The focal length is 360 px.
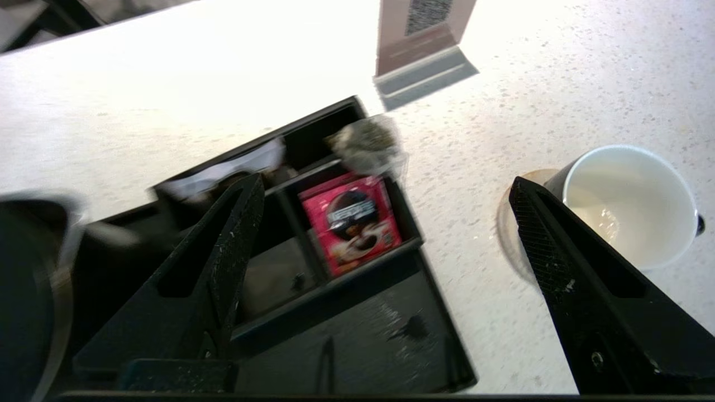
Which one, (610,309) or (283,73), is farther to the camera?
(283,73)

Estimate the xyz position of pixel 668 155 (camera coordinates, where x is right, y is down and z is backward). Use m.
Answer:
(0.313, -0.052, -0.359)

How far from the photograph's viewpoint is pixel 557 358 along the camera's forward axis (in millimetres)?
313

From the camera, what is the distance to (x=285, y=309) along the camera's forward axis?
0.26 m

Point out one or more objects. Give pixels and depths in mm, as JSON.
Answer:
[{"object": "red sachet", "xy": [351, 221], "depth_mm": 292}]

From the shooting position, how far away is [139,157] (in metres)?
0.35

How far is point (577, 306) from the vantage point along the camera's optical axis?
8.6 cm

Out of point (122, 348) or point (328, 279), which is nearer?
point (122, 348)

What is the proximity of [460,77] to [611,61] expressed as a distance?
16.6cm

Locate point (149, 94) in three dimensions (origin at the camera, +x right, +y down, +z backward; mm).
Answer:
(-208, -114, -362)

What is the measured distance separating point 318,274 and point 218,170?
10.1 cm

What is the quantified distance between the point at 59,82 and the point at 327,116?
30.1 cm

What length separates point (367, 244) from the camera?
30.1 centimetres

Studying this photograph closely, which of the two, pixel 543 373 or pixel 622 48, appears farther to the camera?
pixel 622 48

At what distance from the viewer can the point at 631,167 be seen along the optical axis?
0.26 m

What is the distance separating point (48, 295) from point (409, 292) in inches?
9.73

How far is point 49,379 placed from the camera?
136 millimetres

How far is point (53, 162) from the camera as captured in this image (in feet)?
1.13
